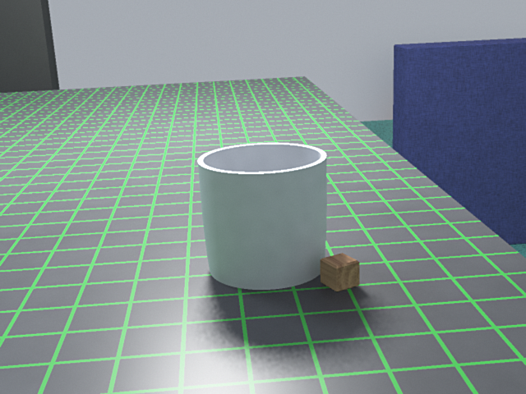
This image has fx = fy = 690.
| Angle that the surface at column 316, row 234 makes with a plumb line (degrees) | 2 |
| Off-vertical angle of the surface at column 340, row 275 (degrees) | 0 |
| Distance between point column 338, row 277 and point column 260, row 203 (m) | 0.077 |
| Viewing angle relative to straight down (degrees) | 73 |
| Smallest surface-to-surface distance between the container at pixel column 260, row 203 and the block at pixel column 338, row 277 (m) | 0.008 |
